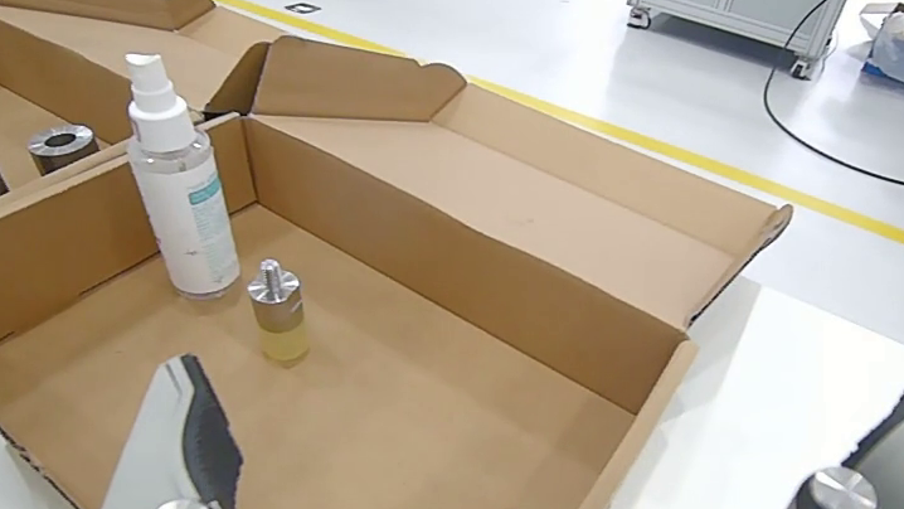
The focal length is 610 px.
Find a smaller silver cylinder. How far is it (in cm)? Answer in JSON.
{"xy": [63, 145], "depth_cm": 37.7}
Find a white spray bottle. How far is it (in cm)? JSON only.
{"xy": [170, 154], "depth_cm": 30.3}
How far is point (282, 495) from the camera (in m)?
0.28
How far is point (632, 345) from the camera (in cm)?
32.9
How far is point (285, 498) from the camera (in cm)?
28.4
